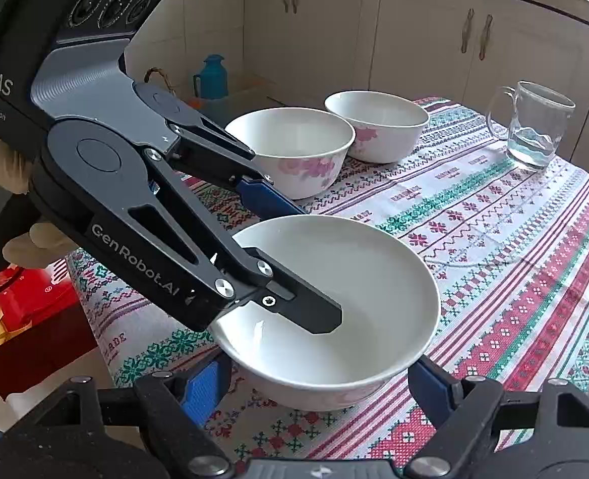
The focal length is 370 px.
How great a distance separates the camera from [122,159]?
0.402ft

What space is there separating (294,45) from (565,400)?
165.1 centimetres

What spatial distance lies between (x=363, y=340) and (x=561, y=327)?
16.6 centimetres

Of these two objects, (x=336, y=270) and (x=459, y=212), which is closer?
(x=336, y=270)

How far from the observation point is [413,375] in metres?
0.119

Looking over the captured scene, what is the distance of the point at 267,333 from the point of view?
165 millimetres

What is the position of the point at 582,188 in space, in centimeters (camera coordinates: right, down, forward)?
(36.0, -7.4, 36.9)

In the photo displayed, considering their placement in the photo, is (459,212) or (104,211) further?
(459,212)

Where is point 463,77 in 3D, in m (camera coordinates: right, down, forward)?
(0.486, -0.487, 0.956)

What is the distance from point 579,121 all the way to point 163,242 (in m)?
1.024

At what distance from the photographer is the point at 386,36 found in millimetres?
1103

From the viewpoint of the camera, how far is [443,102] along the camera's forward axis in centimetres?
55.0

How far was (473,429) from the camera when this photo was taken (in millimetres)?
61

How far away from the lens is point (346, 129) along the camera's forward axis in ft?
1.052

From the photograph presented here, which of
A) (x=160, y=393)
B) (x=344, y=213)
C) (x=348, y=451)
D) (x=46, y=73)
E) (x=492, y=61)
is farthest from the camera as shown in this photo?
(x=492, y=61)

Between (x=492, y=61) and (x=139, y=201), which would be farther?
(x=492, y=61)

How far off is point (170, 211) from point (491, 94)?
3.468 feet

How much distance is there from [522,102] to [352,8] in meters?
1.029

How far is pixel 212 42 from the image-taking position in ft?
5.211

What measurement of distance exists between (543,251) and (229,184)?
26.3 centimetres

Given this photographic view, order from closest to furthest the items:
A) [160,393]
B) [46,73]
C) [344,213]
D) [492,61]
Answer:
[160,393], [46,73], [344,213], [492,61]

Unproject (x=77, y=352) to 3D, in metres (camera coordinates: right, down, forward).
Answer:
(-0.268, 0.131, 0.390)

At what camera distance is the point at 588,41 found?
23.86 inches
